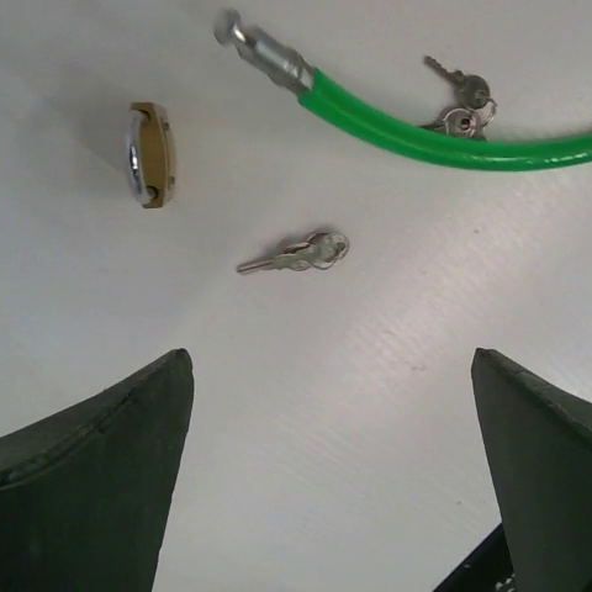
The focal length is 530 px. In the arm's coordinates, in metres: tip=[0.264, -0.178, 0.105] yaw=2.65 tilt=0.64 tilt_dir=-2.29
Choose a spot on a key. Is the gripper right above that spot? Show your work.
Key: pixel (315, 253)
Spot straight below the gripper: (298, 282)
Gap right in the picture ≈ 0.008 m
Gap up in the picture ≈ 0.013 m
Picture right, in the arm's axes = (cos(yaw), sin(yaw)) = (cos(2.65), sin(2.65)) = (-0.882, 0.472)
Picture up, in the arm's axes = (-sin(yaw), cos(yaw)) = (-0.472, -0.882)
Move = gap right × picture right + gap up × picture up = 0.008 × (-0.882, 0.472) + 0.013 × (-0.472, -0.882) = (-0.013, -0.008) m
Target = tip + move = (0.264, -0.178) + (-0.013, -0.008) = (0.251, -0.186) m
Distance to move = √((-0.013)² + (-0.008)²) = 0.015 m
Lined up (within 0.02 m)? 0.015 < 0.02, so yes
